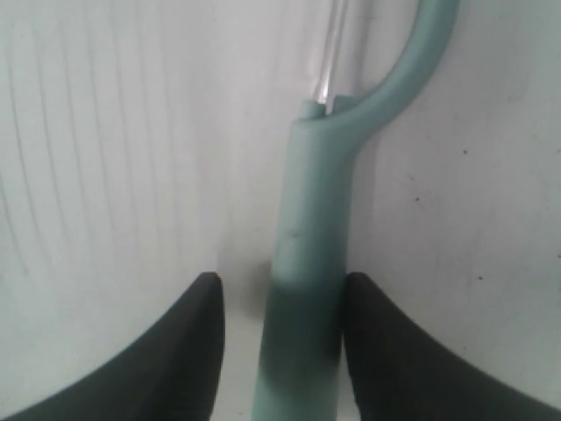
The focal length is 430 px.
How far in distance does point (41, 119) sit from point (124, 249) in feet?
0.132

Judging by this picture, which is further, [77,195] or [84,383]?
[77,195]

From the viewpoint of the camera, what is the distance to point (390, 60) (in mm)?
108

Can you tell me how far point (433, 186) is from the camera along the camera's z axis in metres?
0.117

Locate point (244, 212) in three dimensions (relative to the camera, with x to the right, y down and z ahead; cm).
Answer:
(-0.9, 0.6, 11.9)

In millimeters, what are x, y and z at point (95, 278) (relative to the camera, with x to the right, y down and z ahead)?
(-53, 25, 124)

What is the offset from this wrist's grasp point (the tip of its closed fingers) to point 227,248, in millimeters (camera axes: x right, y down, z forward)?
(-16, -18, 2)

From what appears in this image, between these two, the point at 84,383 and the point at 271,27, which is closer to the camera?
the point at 84,383

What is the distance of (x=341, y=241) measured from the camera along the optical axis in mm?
117

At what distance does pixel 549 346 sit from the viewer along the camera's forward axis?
130 millimetres

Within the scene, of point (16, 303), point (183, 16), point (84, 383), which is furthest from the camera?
point (16, 303)

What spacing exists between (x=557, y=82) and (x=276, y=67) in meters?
0.070

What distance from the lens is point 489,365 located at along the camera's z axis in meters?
0.132

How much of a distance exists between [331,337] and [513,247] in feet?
0.185

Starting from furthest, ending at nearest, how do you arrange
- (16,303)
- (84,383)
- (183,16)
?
(16,303) → (183,16) → (84,383)

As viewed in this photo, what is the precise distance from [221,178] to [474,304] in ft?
0.268

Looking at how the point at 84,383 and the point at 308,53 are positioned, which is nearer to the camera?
the point at 84,383

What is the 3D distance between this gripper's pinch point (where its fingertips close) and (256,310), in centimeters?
1.1

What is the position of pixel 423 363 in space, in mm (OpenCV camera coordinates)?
(25, 29, 74)

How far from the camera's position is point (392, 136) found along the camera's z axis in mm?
113

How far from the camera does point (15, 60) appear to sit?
10.8 cm

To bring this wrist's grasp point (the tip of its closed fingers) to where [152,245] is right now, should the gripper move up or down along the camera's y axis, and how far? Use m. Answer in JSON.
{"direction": "up", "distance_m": 0.019}

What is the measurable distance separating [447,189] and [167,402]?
3.40 inches

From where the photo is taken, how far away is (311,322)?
0.113 metres

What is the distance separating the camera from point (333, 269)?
0.380 feet

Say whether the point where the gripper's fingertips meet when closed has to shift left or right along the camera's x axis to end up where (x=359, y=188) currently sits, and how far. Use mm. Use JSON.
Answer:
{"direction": "right", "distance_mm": 20}
